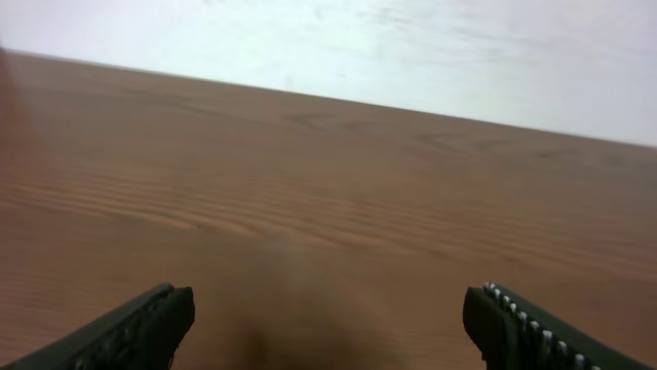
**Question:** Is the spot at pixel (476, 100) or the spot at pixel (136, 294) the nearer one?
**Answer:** the spot at pixel (136, 294)

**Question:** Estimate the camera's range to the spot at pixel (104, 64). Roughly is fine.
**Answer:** 563 mm

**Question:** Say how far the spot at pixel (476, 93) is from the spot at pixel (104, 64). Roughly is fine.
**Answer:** 643 mm

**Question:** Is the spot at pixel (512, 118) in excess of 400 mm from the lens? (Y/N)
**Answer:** Y

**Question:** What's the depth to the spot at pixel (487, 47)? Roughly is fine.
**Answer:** 538 mm

